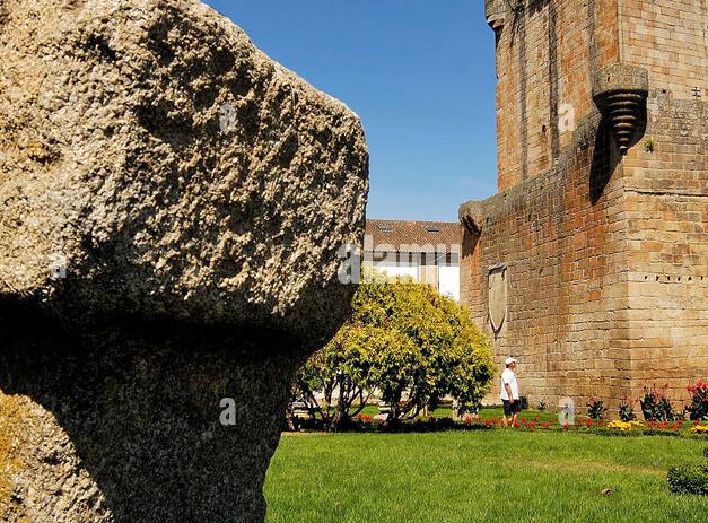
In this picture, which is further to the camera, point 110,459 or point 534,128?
point 534,128

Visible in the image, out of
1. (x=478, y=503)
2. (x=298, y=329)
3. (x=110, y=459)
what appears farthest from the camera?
(x=478, y=503)

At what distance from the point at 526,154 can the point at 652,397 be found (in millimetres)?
13583

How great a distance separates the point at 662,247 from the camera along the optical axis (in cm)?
1516

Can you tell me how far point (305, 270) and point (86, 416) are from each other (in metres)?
0.61

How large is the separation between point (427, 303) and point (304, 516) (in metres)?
10.3

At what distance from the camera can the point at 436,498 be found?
275 inches

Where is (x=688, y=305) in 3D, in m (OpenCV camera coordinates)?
(7.07, 0.94, 15.21)

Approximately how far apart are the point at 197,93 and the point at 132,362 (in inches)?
22.1

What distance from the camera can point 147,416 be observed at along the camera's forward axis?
5.24ft

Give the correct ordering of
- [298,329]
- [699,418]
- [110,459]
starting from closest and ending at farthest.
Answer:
1. [110,459]
2. [298,329]
3. [699,418]

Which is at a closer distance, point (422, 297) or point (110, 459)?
point (110, 459)

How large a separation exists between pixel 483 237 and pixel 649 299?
794 cm

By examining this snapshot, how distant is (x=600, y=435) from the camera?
12.7 m

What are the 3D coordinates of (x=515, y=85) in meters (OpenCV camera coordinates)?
(5.92, -6.35, 27.19)

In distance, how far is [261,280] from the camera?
1705mm

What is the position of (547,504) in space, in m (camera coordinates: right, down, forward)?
(1.78, 2.23, 6.56)

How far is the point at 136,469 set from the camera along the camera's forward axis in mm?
1556

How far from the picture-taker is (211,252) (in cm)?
157

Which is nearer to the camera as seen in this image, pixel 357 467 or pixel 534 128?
pixel 357 467

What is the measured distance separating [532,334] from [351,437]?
7472mm

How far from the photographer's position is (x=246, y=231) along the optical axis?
167cm

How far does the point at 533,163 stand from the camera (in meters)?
26.3
